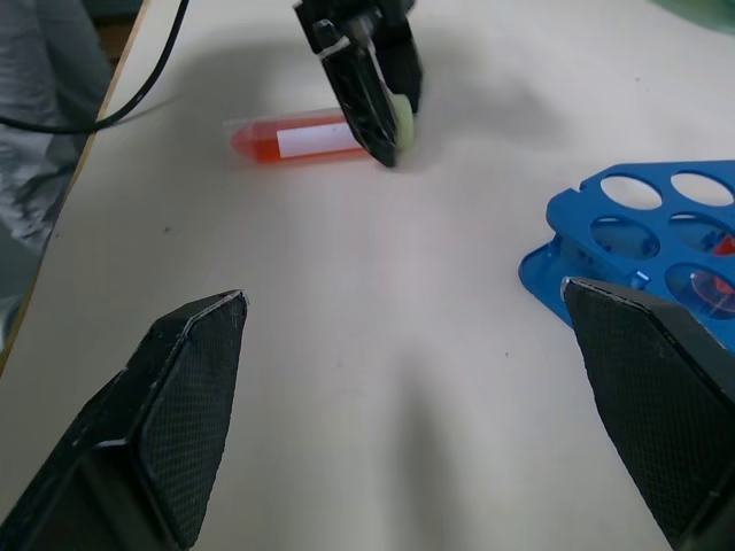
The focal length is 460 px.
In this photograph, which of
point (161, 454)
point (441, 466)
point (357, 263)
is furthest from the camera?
point (357, 263)

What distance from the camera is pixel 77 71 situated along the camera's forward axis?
2.679ft

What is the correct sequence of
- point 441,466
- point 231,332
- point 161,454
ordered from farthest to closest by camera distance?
point 441,466, point 231,332, point 161,454

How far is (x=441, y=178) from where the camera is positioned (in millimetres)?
265

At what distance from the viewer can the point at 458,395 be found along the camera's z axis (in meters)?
0.179

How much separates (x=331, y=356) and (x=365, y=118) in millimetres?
119

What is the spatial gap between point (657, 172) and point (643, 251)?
2.09 inches

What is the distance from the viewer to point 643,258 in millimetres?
170

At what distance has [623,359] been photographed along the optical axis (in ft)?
0.261

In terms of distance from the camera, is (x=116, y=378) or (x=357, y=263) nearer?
(x=116, y=378)

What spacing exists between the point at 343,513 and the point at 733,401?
0.124 meters

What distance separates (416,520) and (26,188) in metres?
0.877

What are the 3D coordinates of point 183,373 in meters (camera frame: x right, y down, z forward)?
(-0.026, 0.015, 0.067)

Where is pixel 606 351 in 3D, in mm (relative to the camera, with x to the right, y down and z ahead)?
(46, 15, 85)

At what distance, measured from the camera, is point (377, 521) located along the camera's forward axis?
0.148 meters

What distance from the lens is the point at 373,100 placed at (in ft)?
0.729

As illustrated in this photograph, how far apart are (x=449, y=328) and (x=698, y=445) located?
0.139 m

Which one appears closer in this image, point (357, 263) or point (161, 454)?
point (161, 454)

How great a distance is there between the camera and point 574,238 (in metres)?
0.170

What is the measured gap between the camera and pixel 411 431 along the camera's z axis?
0.169m

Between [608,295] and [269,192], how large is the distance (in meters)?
0.203

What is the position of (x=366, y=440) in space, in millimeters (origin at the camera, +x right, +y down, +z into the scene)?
(2, 62, 167)

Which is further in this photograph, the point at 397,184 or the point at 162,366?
the point at 397,184
